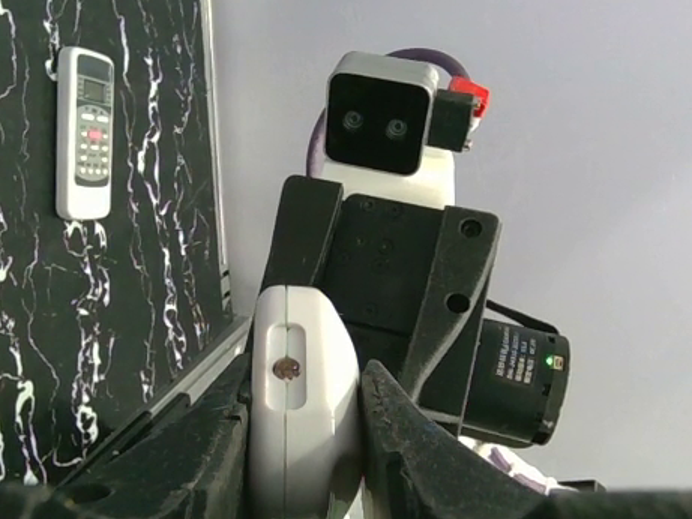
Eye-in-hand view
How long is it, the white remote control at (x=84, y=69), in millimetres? About 133 mm.
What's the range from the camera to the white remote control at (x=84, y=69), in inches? Its depth is about 19.9 in.
